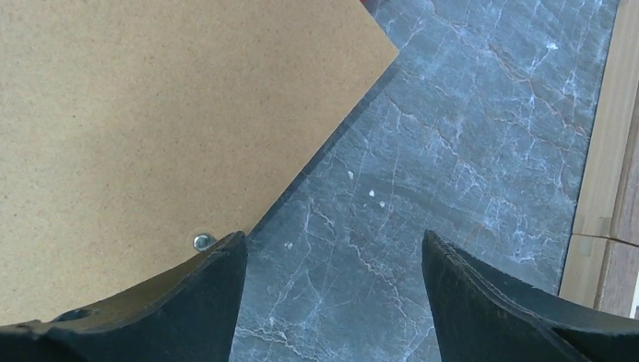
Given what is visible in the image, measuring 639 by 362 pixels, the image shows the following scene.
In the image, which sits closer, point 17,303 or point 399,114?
point 17,303

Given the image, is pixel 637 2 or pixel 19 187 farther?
pixel 637 2

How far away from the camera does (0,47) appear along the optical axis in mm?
142

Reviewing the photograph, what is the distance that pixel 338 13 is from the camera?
0.175m

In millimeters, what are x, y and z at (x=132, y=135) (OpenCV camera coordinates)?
(-71, -17, 154)

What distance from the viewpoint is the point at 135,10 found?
0.154 m

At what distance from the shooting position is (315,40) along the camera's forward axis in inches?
6.81

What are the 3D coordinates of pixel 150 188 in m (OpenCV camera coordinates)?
(-0.065, 0.003, 0.156)

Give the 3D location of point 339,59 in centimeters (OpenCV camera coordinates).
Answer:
(0.9, -5.3, 17.6)

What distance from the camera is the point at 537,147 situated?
0.209 meters

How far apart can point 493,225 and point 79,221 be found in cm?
18.6

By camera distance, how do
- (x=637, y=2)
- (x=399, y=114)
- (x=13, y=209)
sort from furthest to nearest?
(x=637, y=2), (x=399, y=114), (x=13, y=209)

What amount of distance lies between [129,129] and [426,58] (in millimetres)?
136

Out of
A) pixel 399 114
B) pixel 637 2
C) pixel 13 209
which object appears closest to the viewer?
pixel 13 209

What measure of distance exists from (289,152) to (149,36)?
6.9cm

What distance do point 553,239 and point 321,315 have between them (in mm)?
134

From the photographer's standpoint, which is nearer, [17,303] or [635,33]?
[17,303]

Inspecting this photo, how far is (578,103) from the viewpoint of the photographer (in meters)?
0.216

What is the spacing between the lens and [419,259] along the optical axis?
0.190m

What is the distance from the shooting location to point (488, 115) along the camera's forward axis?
0.201 meters

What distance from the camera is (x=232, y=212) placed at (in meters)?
0.165

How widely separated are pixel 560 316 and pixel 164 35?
157 mm

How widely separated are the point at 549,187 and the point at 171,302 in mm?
202
